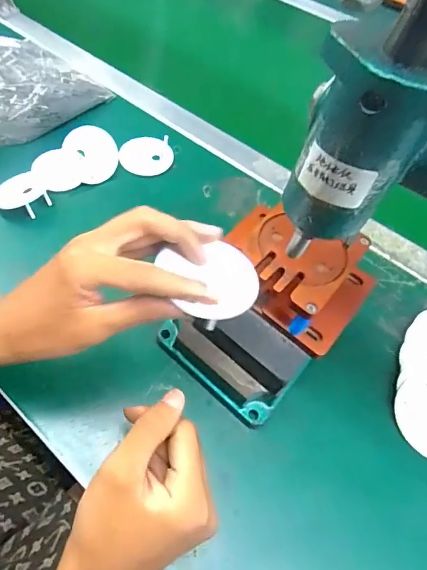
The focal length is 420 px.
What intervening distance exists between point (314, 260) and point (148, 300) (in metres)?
0.13

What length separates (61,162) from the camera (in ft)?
1.43

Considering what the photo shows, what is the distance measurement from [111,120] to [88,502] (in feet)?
1.41

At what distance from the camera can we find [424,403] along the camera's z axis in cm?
38.4

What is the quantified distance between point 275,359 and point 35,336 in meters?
0.17

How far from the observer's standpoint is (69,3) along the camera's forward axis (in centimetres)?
92.9

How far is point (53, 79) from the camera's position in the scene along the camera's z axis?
457 millimetres

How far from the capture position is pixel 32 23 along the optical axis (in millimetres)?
573

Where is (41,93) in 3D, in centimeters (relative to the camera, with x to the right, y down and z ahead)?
(-20.2, -22.5, 44.3)

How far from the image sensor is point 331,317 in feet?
1.12

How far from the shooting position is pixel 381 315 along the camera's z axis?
42.8 centimetres

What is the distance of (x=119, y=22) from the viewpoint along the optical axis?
91.0cm

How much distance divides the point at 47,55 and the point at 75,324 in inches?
16.44

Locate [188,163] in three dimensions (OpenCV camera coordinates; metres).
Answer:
(-0.034, -0.151, 0.493)

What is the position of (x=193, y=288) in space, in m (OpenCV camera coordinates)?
(-0.014, -0.001, 0.252)

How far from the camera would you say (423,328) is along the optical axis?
1.360ft
